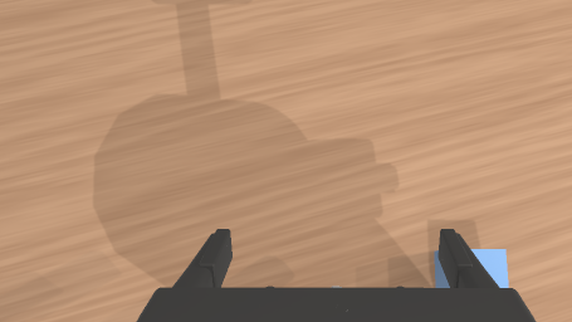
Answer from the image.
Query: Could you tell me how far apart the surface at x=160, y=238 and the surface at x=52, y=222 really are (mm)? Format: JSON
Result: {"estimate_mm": 48}
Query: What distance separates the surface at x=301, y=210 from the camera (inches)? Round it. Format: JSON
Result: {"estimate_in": 9}
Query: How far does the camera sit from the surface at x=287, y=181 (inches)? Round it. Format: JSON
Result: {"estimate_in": 9}
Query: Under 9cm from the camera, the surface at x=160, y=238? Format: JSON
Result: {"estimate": false}
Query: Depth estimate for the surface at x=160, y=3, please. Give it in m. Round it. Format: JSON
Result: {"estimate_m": 0.24}
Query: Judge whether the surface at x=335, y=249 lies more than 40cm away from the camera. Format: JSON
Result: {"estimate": false}
